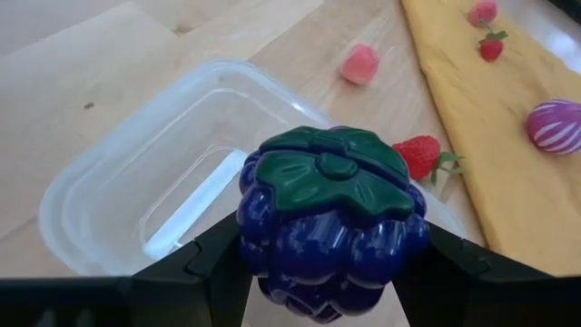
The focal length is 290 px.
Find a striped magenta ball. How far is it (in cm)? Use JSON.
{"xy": [555, 126], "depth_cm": 27.2}
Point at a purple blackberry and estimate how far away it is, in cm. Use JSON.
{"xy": [329, 222], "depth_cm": 6.7}
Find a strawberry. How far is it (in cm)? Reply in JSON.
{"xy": [422, 156], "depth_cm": 21.2}
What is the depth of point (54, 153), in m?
0.159
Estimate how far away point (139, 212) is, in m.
0.160
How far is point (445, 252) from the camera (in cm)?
6.8
